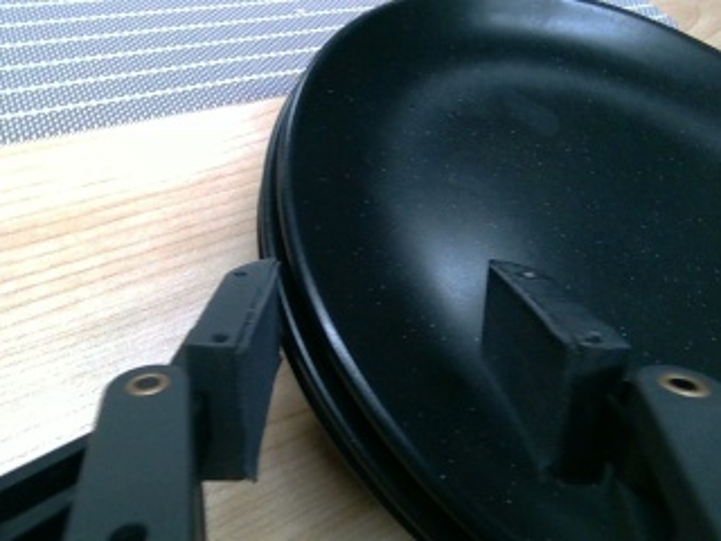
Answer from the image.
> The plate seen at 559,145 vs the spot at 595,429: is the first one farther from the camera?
Yep.
